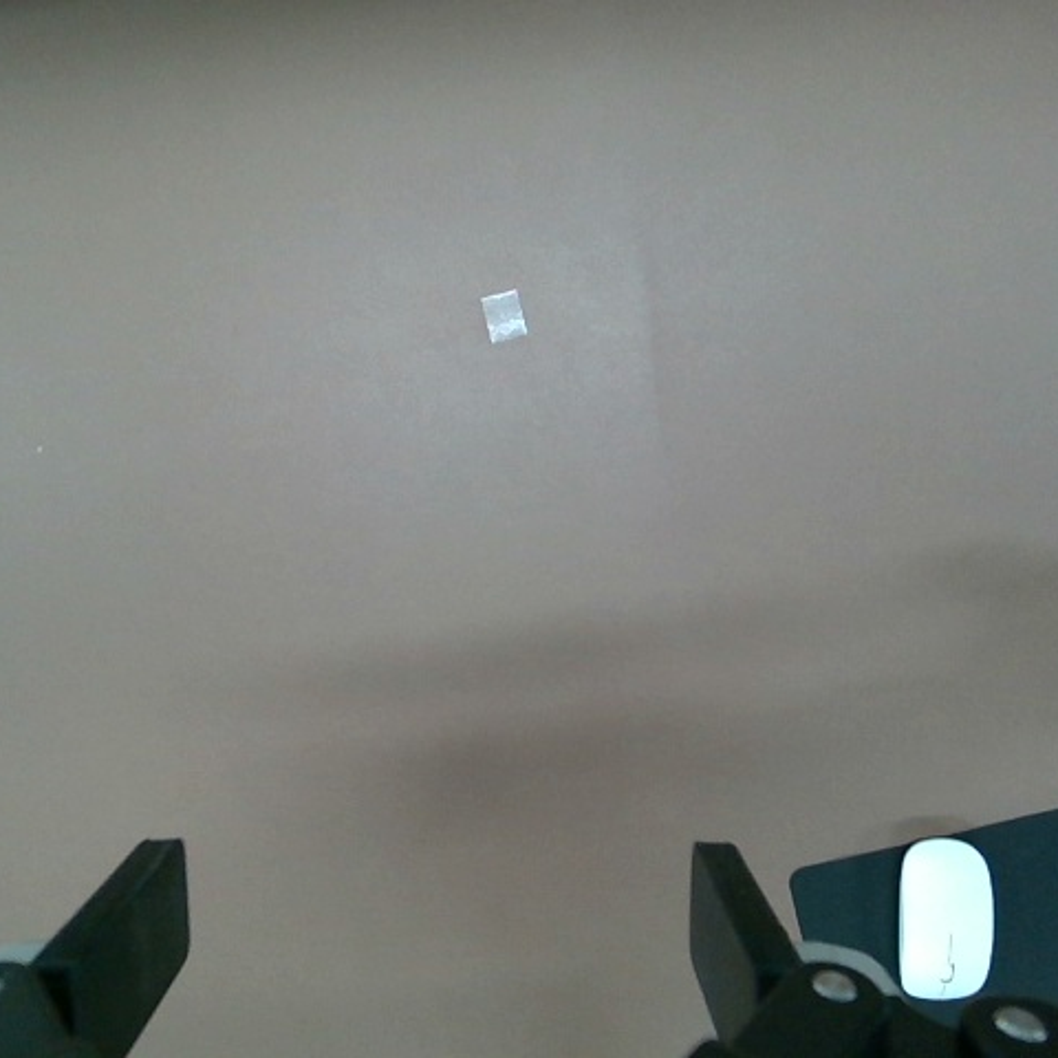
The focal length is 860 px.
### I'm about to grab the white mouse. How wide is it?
5.8 cm.

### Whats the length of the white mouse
10.8 cm.

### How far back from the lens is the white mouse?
55.2 cm.

